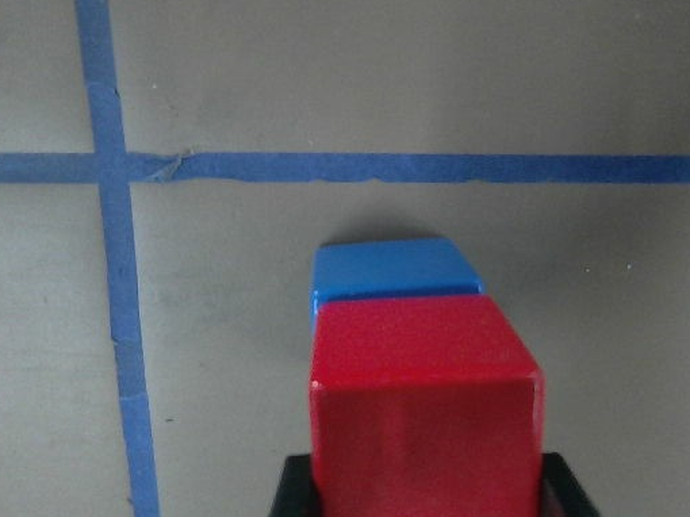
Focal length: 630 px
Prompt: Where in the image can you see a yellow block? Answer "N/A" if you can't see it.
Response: N/A

Prompt: does the red block located at (421, 451) exceed 32cm in distance from the camera
Answer "N/A" if you can't see it.
Response: no

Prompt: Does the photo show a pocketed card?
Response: no

